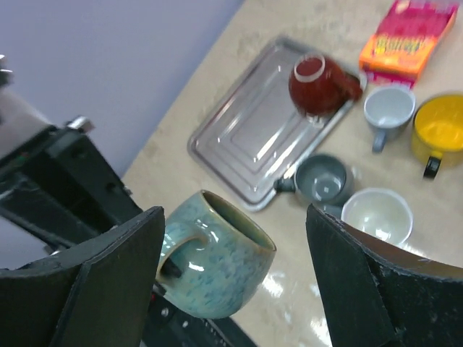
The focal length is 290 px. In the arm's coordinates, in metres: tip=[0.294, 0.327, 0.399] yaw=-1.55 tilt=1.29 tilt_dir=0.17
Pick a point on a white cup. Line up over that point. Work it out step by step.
White cup: pixel (377, 211)
Where the gripper would land: (338, 265)
Gap right in the image ≈ 0.071 m
Gap up in the image ≈ 0.066 m
Image right, in the arm's axes = (cos(yaw), sin(yaw)) = (cos(-1.55), sin(-1.55)) = (0.021, -1.000)
Image up, in the arm's axes = (-sin(yaw), cos(yaw)) = (1.000, 0.021)
Move = gap right × image right + gap up × image up = 0.071 × (0.021, -1.000) + 0.066 × (1.000, 0.021) = (0.067, -0.070) m
Target = tip + move = (0.294, 0.327) + (0.067, -0.070) = (0.361, 0.257) m
Length of the move = √(0.067² + (-0.070)²) = 0.097 m
Lined up before the move (within 0.02 m)? 0.097 ≥ 0.02, so no
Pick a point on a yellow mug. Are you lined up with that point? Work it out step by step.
Yellow mug: pixel (438, 122)
Where the gripper would land: (338, 265)
Gap right in the image ≈ 0.181 m
Gap up in the image ≈ 0.206 m
Image right, in the arm's axes = (cos(yaw), sin(yaw)) = (cos(-1.55), sin(-1.55)) = (0.021, -1.000)
Image up, in the arm's axes = (-sin(yaw), cos(yaw)) = (1.000, 0.021)
Move = gap right × image right + gap up × image up = 0.181 × (0.021, -1.000) + 0.206 × (1.000, 0.021) = (0.210, -0.177) m
Target = tip + move = (0.294, 0.327) + (0.210, -0.177) = (0.504, 0.150) m
Length of the move = √(0.210² + (-0.177)²) = 0.275 m
Lined up (within 0.02 m)? 0.275 ≥ 0.02, so no
